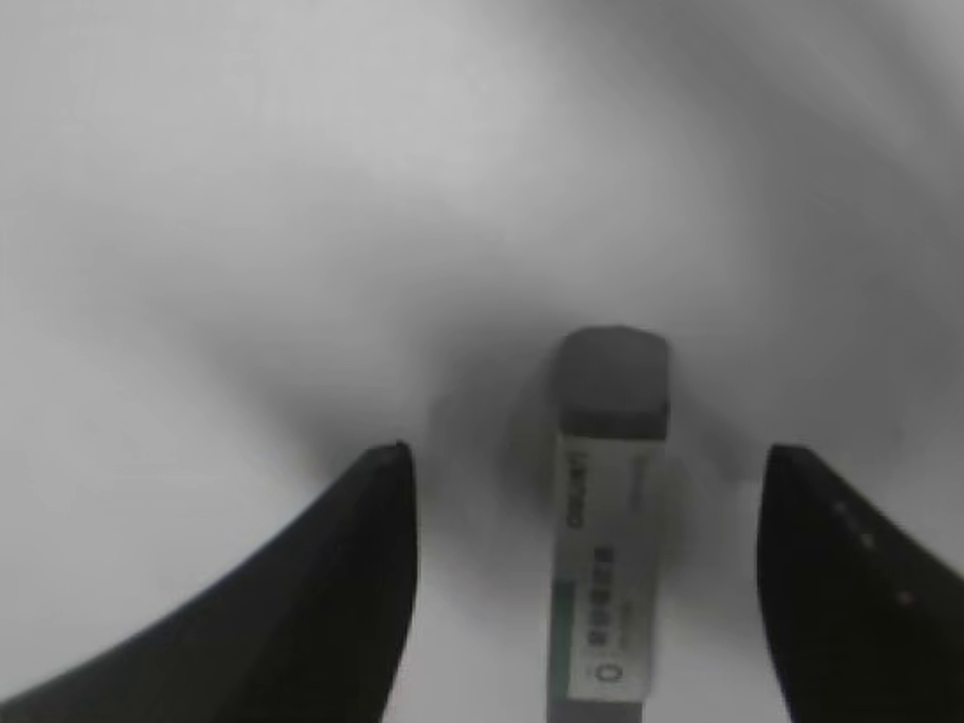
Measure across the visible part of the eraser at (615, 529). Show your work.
Physical span ≈ 1.5 cm
Edge pixels: (556, 529), (660, 530)
Apparent span = √((660 − 556)² + (530 − 529)²) = 104 px
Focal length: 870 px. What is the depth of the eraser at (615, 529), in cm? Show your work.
Distance from the camera = focal length × physical span ÷ apparent span = 870 × 1.5 ÷ 104 = 12.5 cm
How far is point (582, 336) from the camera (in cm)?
12.7
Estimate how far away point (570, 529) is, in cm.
12.7
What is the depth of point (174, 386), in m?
0.132
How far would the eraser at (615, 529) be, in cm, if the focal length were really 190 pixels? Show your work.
Distance from the camera = focal length × physical span ÷ apparent span = 190 × 1.5 ÷ 104 = 2.7 cm
